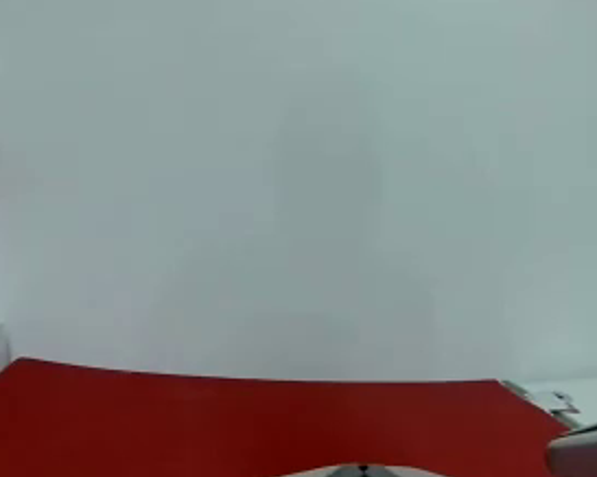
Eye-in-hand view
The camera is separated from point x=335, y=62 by 649 millimetres.
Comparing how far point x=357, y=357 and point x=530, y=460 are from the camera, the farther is point x=357, y=357.
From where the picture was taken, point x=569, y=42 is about 747 millimetres away.
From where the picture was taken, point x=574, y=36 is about 750 millimetres away.
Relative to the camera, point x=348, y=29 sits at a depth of 651 millimetres.
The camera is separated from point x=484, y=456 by 413 millimetres.
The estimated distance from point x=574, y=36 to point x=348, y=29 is 742 millimetres.
